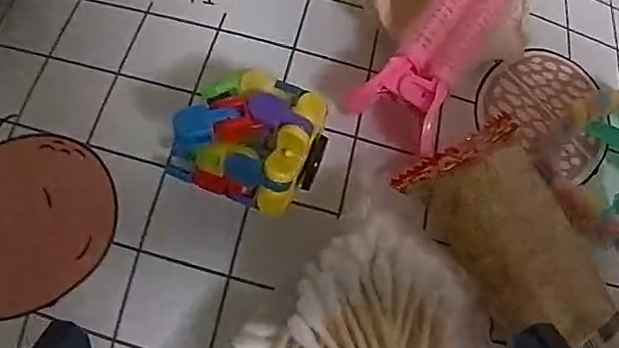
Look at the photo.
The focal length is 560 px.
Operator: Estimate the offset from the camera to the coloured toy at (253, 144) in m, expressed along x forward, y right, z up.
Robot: 0.153, -0.013, 0.009
